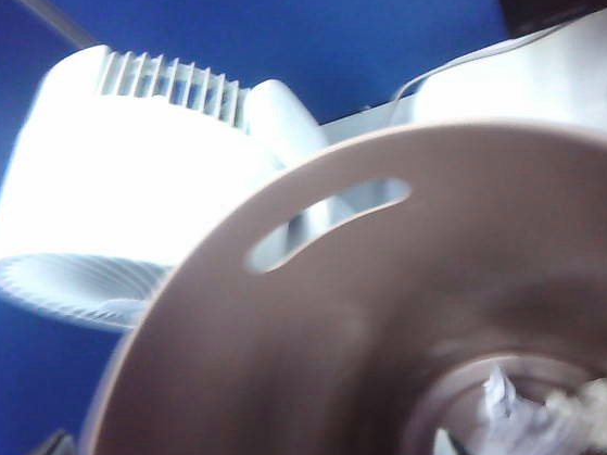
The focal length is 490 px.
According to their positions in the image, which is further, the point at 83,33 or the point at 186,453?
the point at 83,33

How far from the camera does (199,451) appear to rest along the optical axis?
198 millimetres

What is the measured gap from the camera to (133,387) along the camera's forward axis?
171mm

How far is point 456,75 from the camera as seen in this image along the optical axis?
45.3 centimetres

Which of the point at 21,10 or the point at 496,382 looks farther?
the point at 21,10

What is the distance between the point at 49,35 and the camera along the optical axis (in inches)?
18.77

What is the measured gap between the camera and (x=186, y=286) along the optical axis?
178 millimetres

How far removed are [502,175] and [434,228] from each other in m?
0.046

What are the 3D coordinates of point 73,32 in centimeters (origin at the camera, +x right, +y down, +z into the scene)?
(-22.6, -19.2, 48.9)

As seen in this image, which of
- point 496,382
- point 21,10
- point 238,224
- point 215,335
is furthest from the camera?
point 21,10

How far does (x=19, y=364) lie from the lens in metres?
0.389

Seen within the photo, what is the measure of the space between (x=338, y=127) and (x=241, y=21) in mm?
155

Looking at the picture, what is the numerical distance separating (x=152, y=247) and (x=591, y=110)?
1.086 ft

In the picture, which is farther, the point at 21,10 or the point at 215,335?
the point at 21,10

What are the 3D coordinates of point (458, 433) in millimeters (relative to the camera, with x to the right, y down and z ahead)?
(100, 134, 318)

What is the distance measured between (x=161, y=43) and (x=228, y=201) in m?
0.281

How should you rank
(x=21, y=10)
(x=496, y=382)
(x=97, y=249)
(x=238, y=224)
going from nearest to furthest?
1. (x=238, y=224)
2. (x=97, y=249)
3. (x=496, y=382)
4. (x=21, y=10)

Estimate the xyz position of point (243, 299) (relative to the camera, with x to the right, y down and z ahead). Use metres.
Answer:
(-0.025, 0.029, 0.201)

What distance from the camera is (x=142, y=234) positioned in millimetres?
273

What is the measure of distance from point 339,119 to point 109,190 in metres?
0.339

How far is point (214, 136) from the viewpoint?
11.74 inches

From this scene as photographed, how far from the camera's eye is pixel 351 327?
254 millimetres

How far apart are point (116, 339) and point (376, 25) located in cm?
38.5
